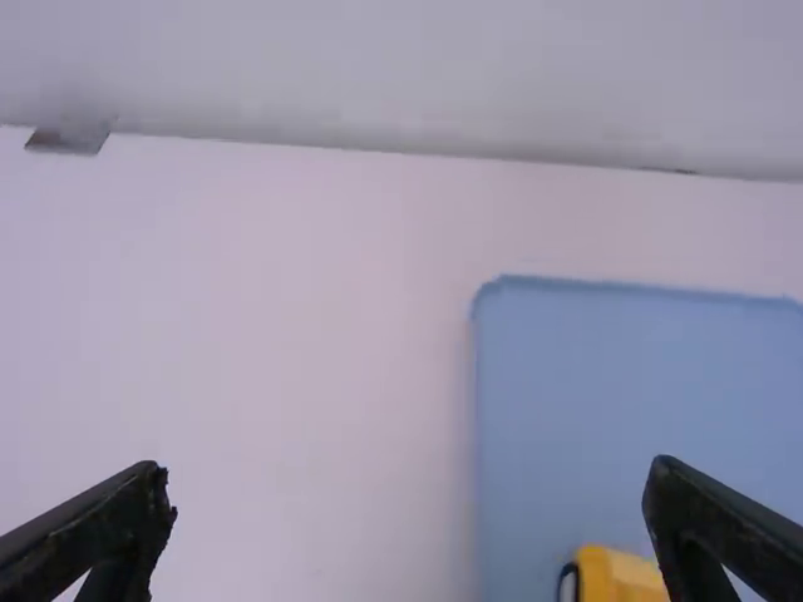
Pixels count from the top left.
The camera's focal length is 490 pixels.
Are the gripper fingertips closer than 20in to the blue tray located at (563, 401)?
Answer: Yep.
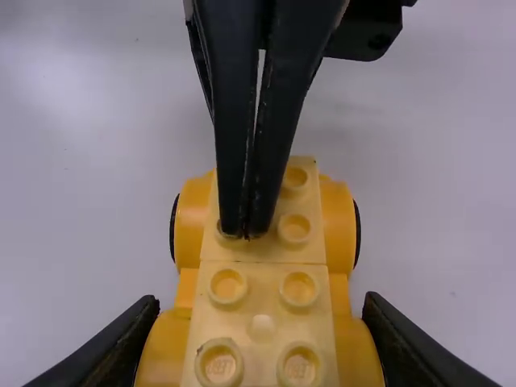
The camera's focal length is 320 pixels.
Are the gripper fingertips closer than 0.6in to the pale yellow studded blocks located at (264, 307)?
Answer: Nope.
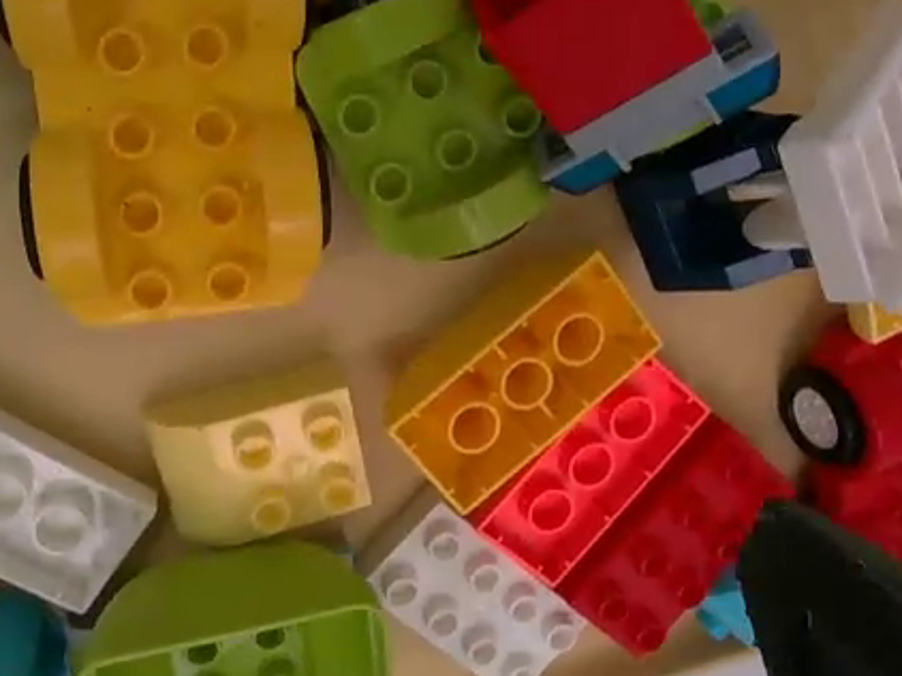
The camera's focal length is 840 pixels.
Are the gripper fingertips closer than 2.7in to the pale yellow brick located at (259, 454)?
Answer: Nope.
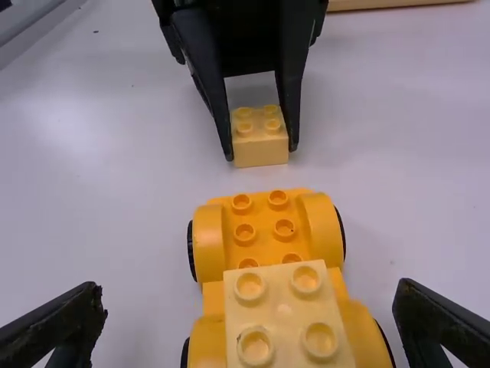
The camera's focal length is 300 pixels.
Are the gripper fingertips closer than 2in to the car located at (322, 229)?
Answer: Yep.
